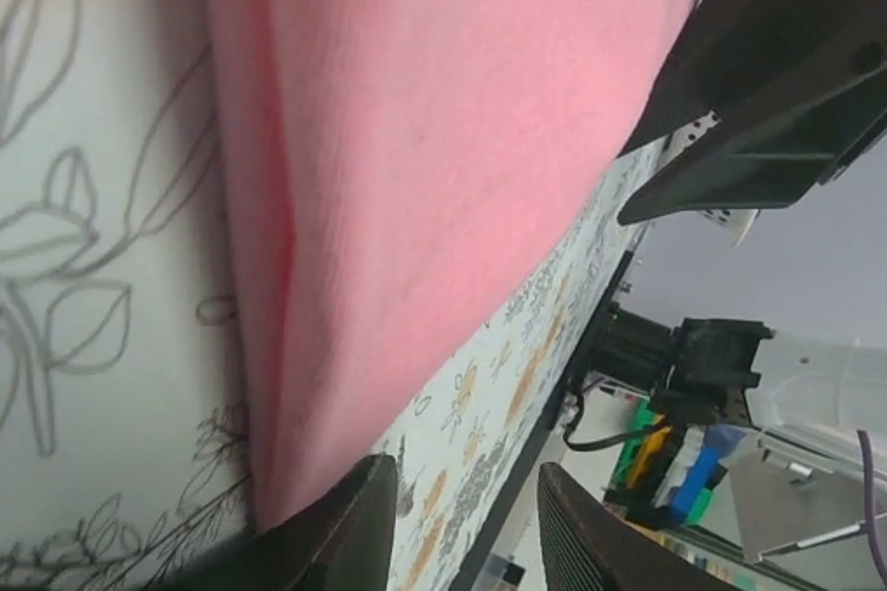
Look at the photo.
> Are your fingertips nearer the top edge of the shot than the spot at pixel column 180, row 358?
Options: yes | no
no
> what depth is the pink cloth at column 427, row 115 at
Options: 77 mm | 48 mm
77 mm
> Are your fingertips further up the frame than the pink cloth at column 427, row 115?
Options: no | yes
no
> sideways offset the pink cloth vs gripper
left 3 mm
